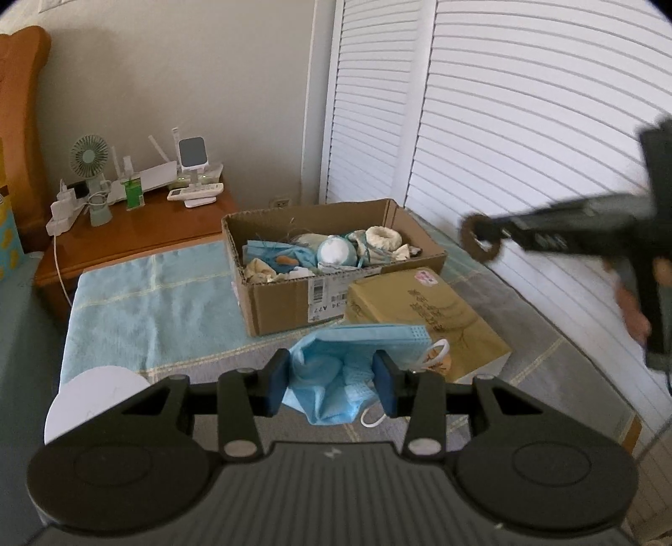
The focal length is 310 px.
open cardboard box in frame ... True
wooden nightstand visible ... True
